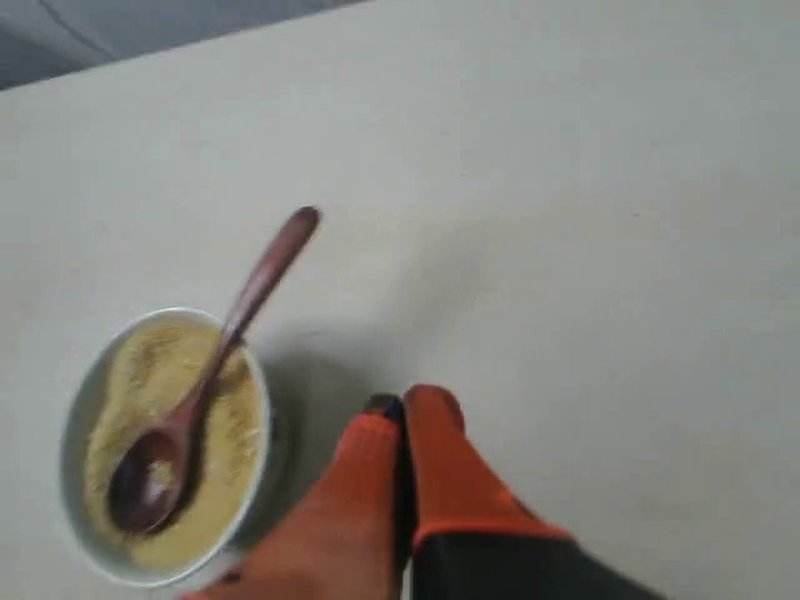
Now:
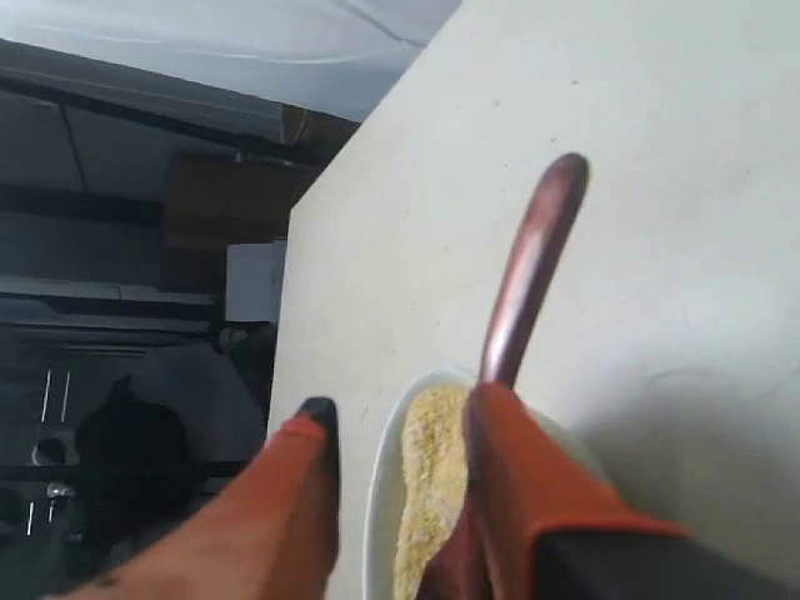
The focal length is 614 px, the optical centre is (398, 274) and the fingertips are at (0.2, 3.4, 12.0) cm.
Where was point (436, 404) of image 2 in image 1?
[162, 333]
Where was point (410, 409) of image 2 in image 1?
[134, 336]
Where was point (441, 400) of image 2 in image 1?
[168, 331]
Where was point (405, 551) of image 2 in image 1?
[104, 437]
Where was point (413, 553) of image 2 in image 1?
[113, 436]
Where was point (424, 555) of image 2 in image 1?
[126, 437]
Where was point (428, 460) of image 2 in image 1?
[142, 372]
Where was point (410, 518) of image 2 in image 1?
[114, 413]
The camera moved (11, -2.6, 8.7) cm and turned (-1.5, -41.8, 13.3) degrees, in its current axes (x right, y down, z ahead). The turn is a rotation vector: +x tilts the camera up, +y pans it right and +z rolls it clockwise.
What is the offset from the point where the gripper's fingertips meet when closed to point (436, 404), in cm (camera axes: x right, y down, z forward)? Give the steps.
Same point in image 1: (162, 333)
Lens distortion: small
Corrected for the turn = (162, 333) rotated by (1.5, 41.8, -13.3) degrees = (645, 315)
Shift in x = 645 - 436 = 209 px
Pixels from centre = 645 - 398 = 247 px
Depth = (focal length * move right - pixels from centre * move ahead) / shift = (614 * 11 - 247 * 8.7) / 209 = (6754 - 2148.9) / 209 = 4605.1 / 209 = 22.0 cm
Right of the camera = (x - centre x) * depth / focal length = (436 - 398) * 22.0 / 614 = 1.4 cm
Down from the camera = (y - centre y) * depth / focal length = (404 - 274) * 22.0 / 614 = 4.7 cm
Offset = (right, down, depth) - fingertips = (1.4, 4.7, 22.0) - (0.2, 3.4, 12.0) = (1.2, 1.3, 10.0) cm
Is that point where the fingertips would close? no
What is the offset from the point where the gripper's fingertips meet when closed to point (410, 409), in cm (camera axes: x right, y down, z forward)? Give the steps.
Same point in image 1: (134, 336)
Lens distortion: small
Corrected for the turn = (134, 336) rotated by (1.5, 41.8, -13.3) degrees = (619, 322)
Shift in x = 619 - 410 = 209 px
Pixels from centre = 619 - 398 = 221 px
Depth = (focal length * move right - pixels from centre * move ahead) / shift = (614 * 11 - 221 * 8.7) / 209 = (6754 - 1922.7) / 209 = 4831.3 / 209 = 23.1 cm
Right of the camera = (x - centre x) * depth / focal length = (410 - 398) * 23.1 / 614 = 0.5 cm
Down from the camera = (y - centre y) * depth / focal length = (409 - 274) * 23.1 / 614 = 5.1 cm
Offset = (right, down, depth) - fingertips = (0.5, 5.1, 23.1) - (0.2, 3.4, 12.0) = (0.3, 1.7, 11.1) cm
Is that point where the fingertips would close? no
